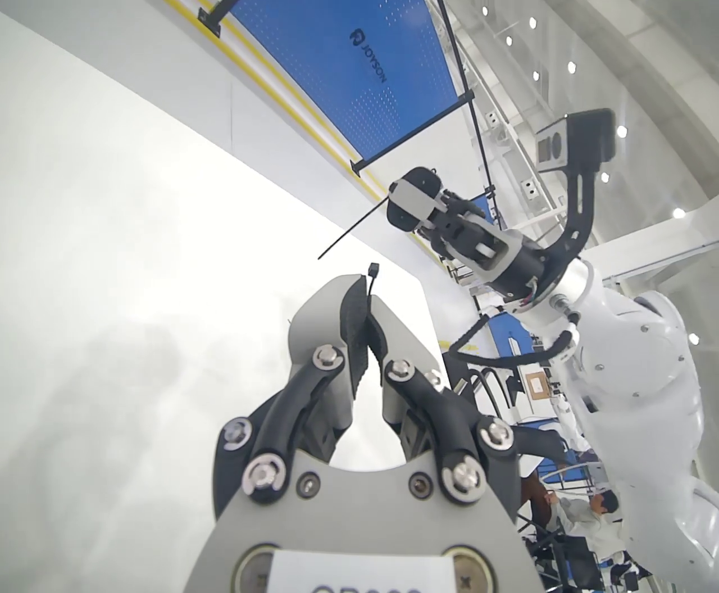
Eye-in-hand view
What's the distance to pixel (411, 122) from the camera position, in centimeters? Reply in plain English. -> The range from the camera to pixel (411, 122) is 220.6 cm.
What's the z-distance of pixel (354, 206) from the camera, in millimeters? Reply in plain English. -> The depth of pixel (354, 206) is 2323 mm.
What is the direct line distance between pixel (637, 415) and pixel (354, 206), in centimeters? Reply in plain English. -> Pixel (637, 415) and pixel (354, 206) sit about 231.7 cm from each other.
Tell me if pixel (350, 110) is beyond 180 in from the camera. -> No.
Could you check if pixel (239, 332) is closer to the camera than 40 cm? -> Yes.
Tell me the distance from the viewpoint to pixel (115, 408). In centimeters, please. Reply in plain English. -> The z-distance from the camera to pixel (115, 408) is 16.3 cm.
